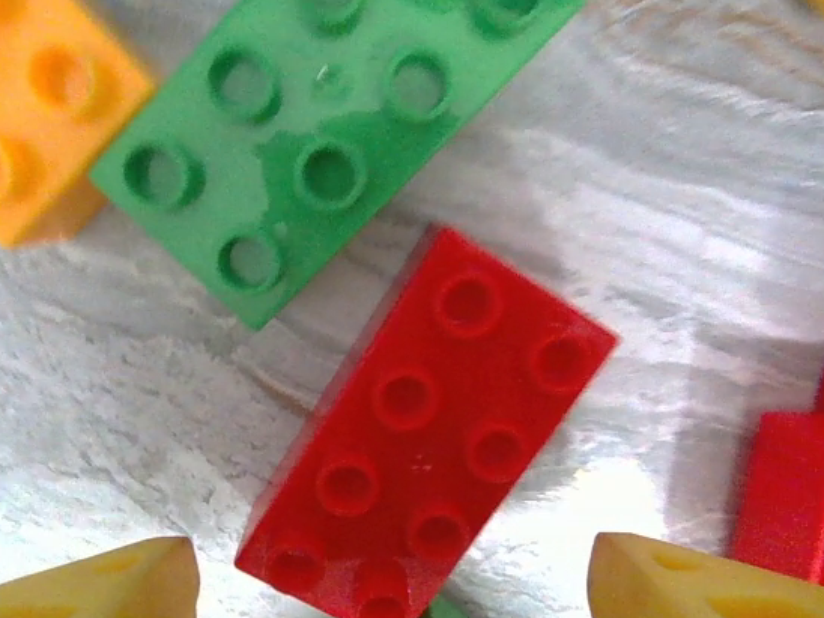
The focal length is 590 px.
Imagine looking back at the camera from the far side of the scene. Would the red lego seen at (420, 436) be on your left or right compared to the orange-yellow brick seen at (15, 86)? Answer: Left.
Shove the orange-yellow brick seen at (15, 86) away from the red lego seen at (420, 436): does it go right or left in this picture? Answer: Left.
If the gripper ignored the item closer to the image's bottom edge, which of the orange-yellow brick seen at (15, 86) or the red lego seen at (420, 436) would it pick? Answer: The orange-yellow brick.
